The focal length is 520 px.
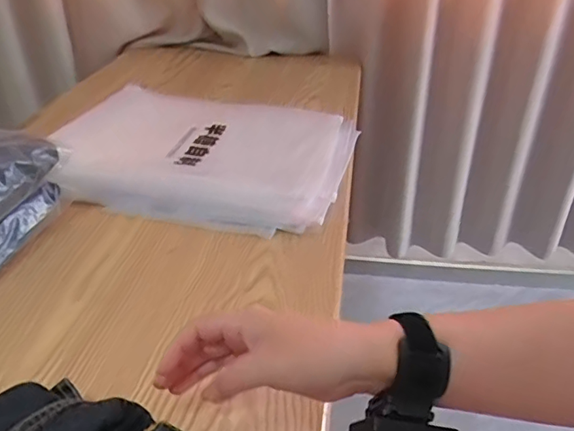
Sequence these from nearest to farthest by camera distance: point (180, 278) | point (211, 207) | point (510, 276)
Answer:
point (180, 278), point (211, 207), point (510, 276)

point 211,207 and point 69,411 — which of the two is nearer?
point 69,411

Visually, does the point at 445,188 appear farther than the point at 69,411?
Yes

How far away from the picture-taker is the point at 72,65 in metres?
1.375

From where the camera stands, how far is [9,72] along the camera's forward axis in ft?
4.366

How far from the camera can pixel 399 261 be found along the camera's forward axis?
167.9 centimetres

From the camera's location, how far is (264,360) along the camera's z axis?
1.066 ft

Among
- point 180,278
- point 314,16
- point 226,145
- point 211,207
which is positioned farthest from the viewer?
point 314,16

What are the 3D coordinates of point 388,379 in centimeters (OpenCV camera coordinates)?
(6.6, 10.7, 34.0)

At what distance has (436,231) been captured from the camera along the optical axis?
152.5 centimetres

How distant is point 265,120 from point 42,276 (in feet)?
1.444

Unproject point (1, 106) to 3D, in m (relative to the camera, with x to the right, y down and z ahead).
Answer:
(-0.758, -0.290, 1.378)

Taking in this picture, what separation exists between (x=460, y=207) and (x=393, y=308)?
60.5cm

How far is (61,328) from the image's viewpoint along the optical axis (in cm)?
51.9

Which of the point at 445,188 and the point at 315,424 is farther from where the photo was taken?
the point at 445,188

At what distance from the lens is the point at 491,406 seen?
371mm

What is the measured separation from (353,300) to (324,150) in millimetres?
1167

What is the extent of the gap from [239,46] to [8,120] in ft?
2.176

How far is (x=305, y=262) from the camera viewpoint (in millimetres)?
597

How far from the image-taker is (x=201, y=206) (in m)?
0.665

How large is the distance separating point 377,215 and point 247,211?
965 mm

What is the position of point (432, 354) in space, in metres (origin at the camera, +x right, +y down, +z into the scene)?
(0.096, 0.091, 0.339)

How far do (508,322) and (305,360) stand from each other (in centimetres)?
15.5
